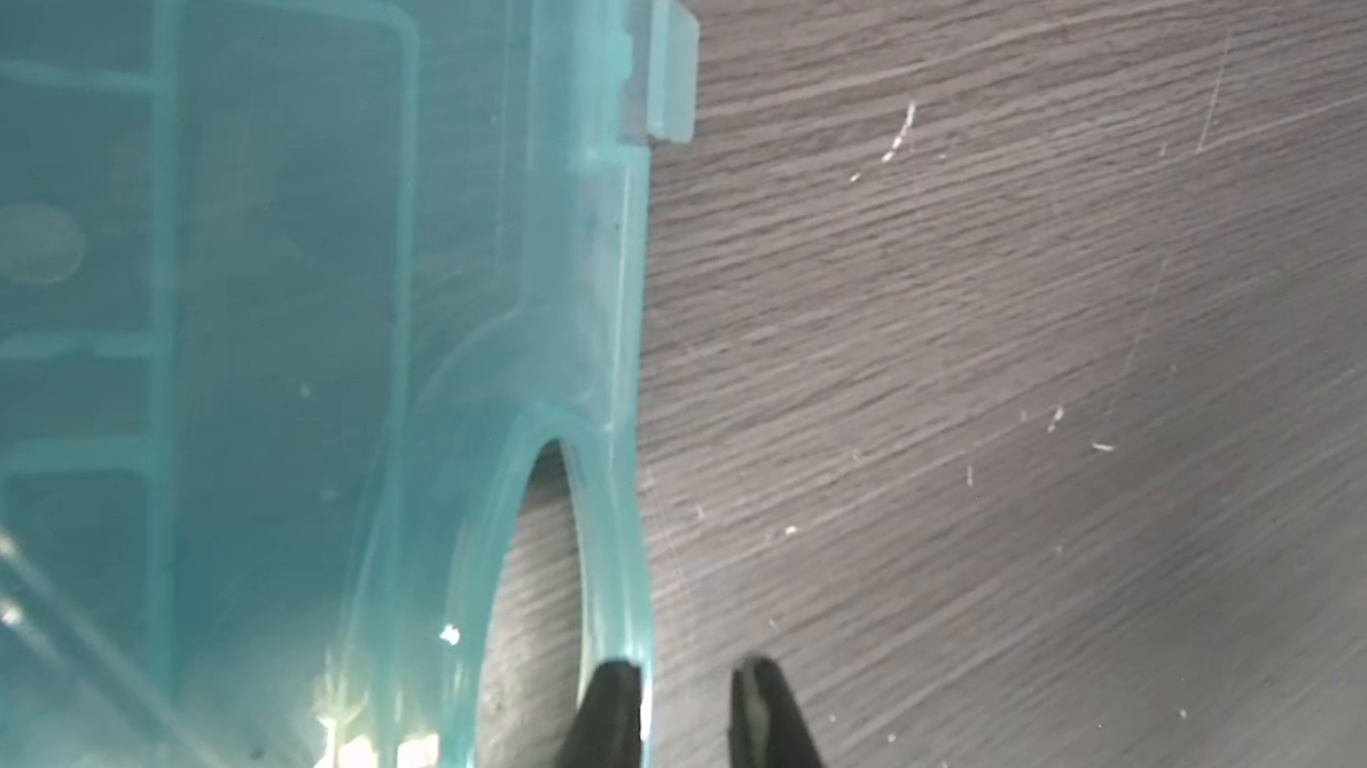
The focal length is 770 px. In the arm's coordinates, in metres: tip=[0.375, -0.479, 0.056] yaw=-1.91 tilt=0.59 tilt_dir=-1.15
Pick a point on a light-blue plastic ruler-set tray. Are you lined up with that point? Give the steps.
Light-blue plastic ruler-set tray: at (122, 46)
Where the gripper would land: (578, 596)
Error right in the picture ≈ -0.058 m
Error up in the picture ≈ 0.076 m
Picture right, in the arm's axes = (cos(yaw), sin(yaw)) = (cos(-1.91), sin(-1.91)) = (-0.333, -0.943)
Picture up, in the arm's axes = (-sin(yaw), cos(yaw)) = (0.943, -0.333)
Move = error right × picture right + error up × picture up = -0.058 × (-0.333, -0.943) + 0.076 × (0.943, -0.333) = (0.091, 0.029) m
New position = tip + move = (0.375, -0.479) + (0.091, 0.029) = (0.466, -0.450) m
Length of the move = √(0.091² + 0.029²) = 0.096 m
Lined up (within 0.02 m)? 0.096 ≥ 0.02, so no
